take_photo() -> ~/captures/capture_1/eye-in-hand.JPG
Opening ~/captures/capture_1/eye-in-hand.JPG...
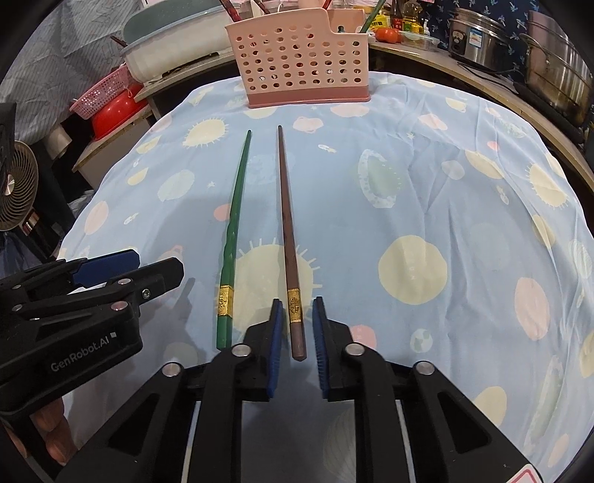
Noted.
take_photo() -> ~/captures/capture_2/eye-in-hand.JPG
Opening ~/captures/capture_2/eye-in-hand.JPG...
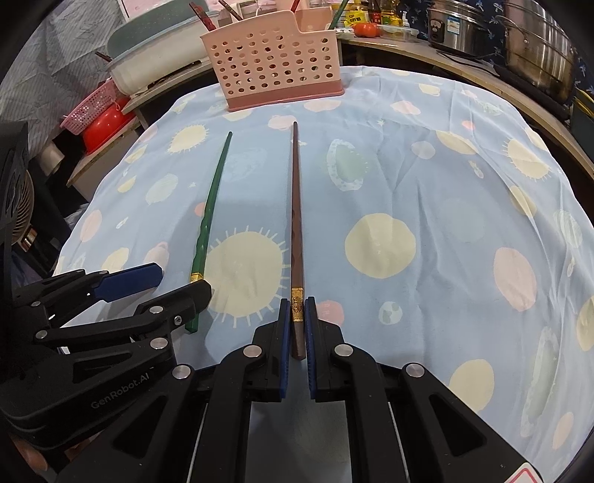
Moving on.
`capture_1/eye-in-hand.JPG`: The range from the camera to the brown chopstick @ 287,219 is 6.5 inches.
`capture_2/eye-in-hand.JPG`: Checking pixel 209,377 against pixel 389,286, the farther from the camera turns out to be pixel 389,286.
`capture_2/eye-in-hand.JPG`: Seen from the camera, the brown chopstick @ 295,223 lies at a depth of 6.2 inches.
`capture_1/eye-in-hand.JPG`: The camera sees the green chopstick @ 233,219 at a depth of 6.7 inches.
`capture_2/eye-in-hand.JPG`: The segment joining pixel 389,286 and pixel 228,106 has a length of 14.0 inches.
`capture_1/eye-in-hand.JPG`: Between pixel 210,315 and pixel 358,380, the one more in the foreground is pixel 358,380.
